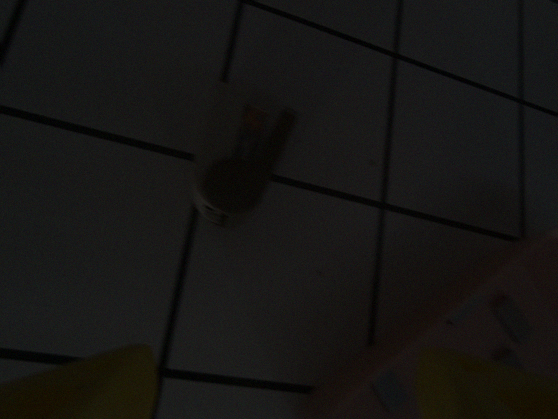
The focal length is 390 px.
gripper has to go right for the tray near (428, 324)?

Yes

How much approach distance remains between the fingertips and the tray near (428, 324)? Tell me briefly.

About 2.5 in, forward only.

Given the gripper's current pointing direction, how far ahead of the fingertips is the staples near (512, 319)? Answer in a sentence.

That'd be 4.1 in.

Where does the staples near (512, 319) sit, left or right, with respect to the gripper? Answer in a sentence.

I'm going with right.

